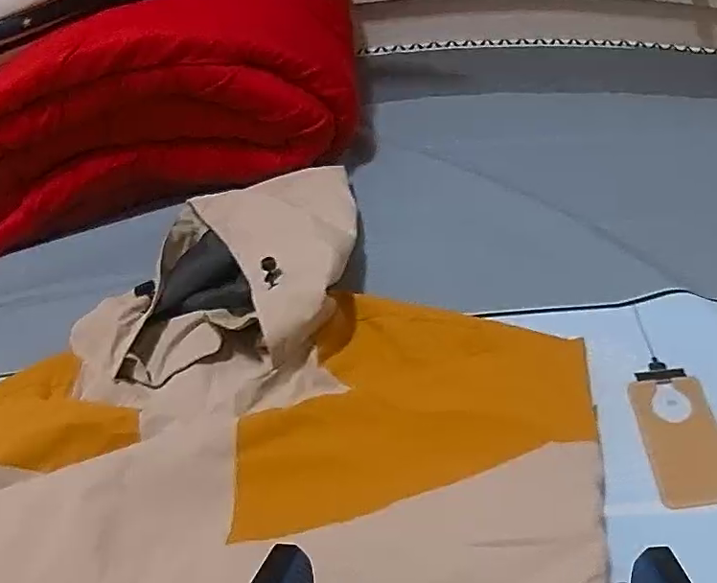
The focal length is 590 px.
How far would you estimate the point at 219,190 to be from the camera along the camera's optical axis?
2.385 feet

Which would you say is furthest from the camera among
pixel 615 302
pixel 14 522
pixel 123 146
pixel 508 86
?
pixel 508 86

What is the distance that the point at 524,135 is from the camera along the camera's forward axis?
2.398 ft

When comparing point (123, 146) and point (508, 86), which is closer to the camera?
point (123, 146)

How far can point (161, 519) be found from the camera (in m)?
0.362

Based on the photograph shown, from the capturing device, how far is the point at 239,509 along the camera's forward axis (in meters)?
0.358

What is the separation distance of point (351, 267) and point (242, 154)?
233mm

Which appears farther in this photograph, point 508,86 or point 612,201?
point 508,86

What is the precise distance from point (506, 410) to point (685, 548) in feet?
0.494

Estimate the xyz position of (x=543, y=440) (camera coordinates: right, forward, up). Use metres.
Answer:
(0.118, 0.358, -0.095)

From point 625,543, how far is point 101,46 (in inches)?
26.66

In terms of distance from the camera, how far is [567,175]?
2.093ft

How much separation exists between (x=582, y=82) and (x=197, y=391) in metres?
0.762

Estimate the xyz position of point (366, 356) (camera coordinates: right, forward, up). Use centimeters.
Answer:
(0.6, 44.4, -4.8)

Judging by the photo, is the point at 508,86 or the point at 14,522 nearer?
the point at 14,522

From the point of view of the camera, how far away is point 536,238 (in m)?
0.550

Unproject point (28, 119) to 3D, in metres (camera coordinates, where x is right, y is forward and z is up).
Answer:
(-0.405, 0.619, 0.221)

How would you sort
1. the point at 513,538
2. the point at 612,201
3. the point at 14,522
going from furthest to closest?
1. the point at 612,201
2. the point at 14,522
3. the point at 513,538

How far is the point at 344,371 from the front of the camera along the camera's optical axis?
1.433 feet

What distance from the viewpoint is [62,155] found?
0.673m

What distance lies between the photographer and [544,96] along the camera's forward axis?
839 mm

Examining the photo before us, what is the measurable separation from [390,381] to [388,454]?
2.62 inches

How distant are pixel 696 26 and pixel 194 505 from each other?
117.4 cm
